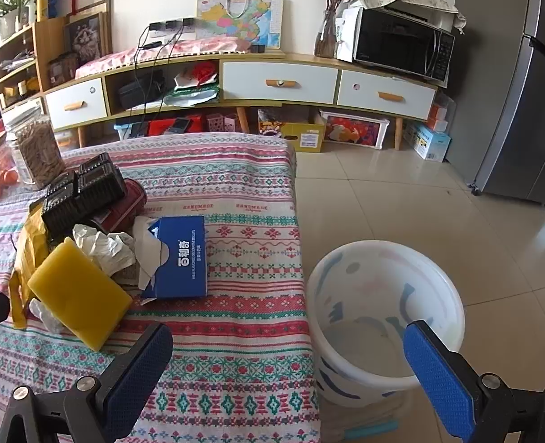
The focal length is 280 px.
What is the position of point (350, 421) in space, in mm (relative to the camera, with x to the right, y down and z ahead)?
(109, 283, 307)

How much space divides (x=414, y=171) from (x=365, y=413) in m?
1.09

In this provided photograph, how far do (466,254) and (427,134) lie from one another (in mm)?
722

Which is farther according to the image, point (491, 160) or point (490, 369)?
point (491, 160)

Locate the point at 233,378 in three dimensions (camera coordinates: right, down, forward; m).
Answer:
(-0.032, 0.121, 0.190)

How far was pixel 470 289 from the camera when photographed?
632 millimetres

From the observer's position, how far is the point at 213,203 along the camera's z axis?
1.155ft

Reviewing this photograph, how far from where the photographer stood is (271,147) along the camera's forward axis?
496 mm

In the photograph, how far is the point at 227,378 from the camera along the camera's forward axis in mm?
188

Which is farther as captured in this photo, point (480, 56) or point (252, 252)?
point (480, 56)

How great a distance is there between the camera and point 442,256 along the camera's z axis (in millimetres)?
728

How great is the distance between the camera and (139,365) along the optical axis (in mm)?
75

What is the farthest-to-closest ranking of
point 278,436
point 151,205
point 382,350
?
point 382,350 → point 151,205 → point 278,436

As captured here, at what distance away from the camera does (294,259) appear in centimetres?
29.3

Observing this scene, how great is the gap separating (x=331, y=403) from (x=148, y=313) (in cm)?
27.8

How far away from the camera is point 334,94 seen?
1.06m

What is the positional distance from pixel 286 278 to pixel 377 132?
45.67 inches

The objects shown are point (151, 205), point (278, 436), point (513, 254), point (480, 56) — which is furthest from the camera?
point (480, 56)

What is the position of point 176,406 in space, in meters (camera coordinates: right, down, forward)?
(-0.075, 0.136, 0.164)

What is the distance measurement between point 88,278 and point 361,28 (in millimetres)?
1130

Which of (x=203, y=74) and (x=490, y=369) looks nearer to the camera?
(x=490, y=369)

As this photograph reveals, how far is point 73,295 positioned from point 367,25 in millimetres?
1163

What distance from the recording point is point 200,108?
115.9 cm
